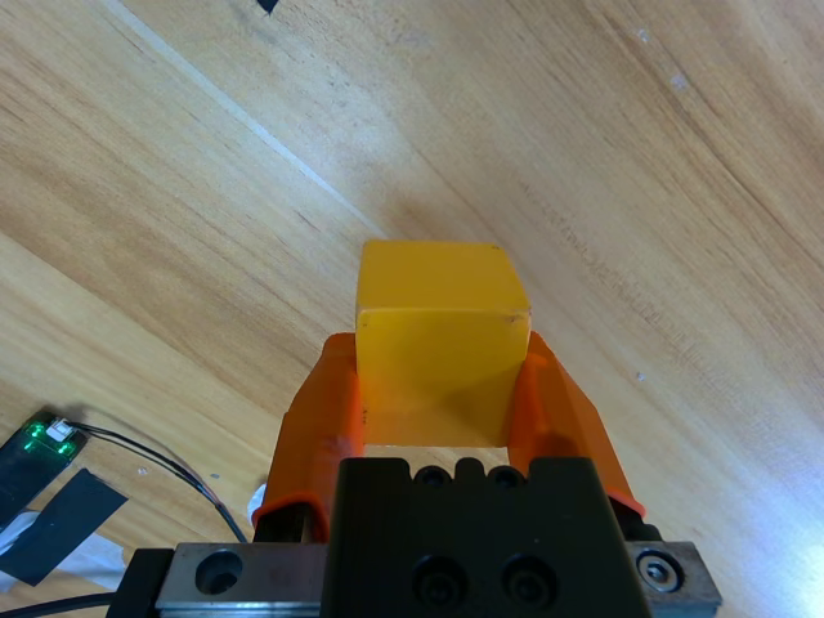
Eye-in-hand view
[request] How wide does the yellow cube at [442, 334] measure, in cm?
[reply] 4.0 cm
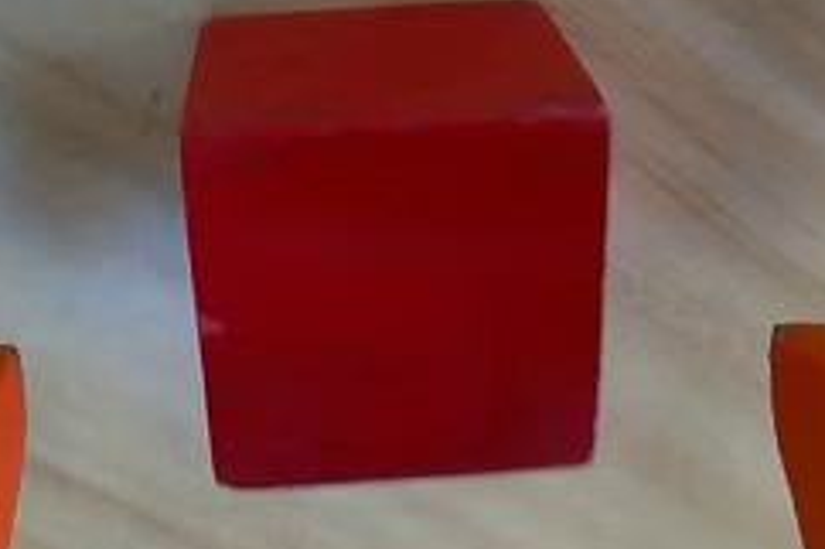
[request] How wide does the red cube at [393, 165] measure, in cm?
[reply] 3.9 cm
